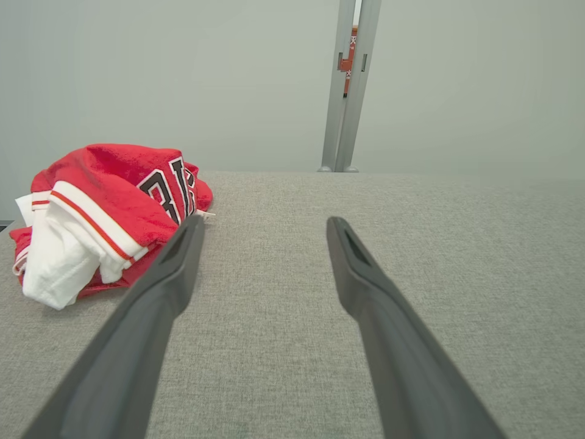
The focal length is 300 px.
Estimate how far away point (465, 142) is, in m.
0.720
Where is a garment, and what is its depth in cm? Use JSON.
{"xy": [103, 220], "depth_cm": 20.6}
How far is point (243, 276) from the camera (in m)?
0.251
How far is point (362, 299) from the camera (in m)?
0.078
